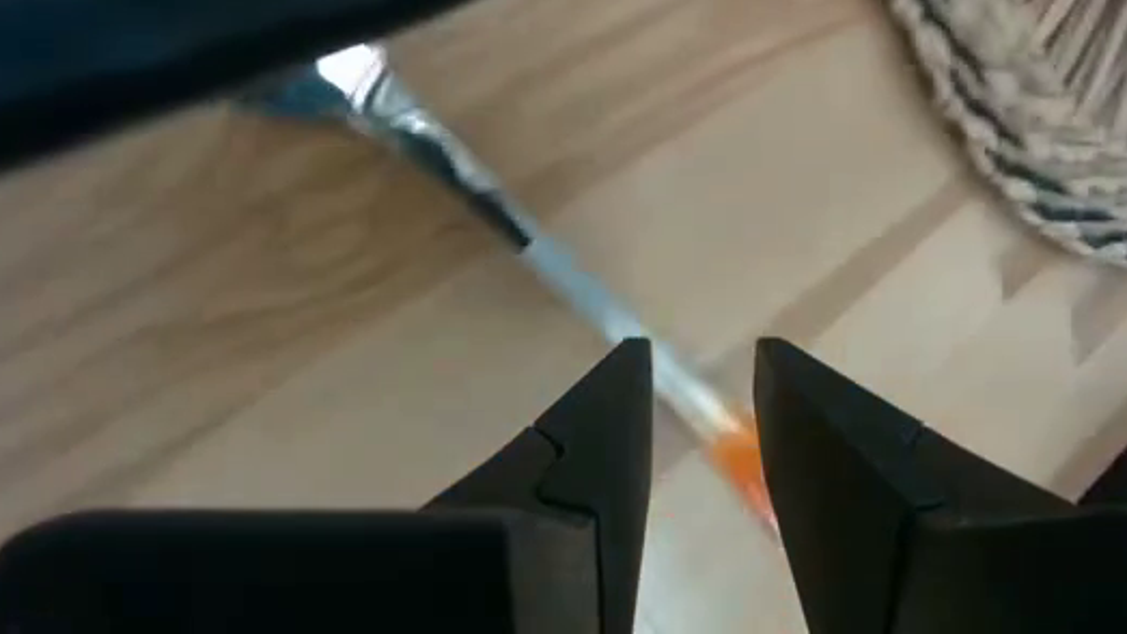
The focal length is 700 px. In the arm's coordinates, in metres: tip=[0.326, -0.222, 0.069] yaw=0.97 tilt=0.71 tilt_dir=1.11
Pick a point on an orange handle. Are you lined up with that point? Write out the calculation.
Orange handle: pixel (742, 469)
Where the gripper would land if lowered vertically: (617, 332)
Offset right in the picture ≈ 0.031 m
Offset up in the picture ≈ -0.038 m
Picture right, in the arm's axes = (cos(yaw), sin(yaw)) = (cos(0.97), sin(0.97)) = (0.565, 0.825)
Picture up, in the arm's axes = (-sin(yaw), cos(yaw)) = (-0.825, 0.565)
Move = offset right × picture right + offset up × picture up = 0.031 × (0.565, 0.825) + (-0.038) × (-0.825, 0.565) = (0.049, 0.004) m
Target = tip + move = (0.326, -0.222) + (0.049, 0.004) = (0.375, -0.218) m
Length of the move = √(0.049² + 0.004²) = 0.049 m
Lined up (within 0.02 m)? 0.049 ≥ 0.02, so no
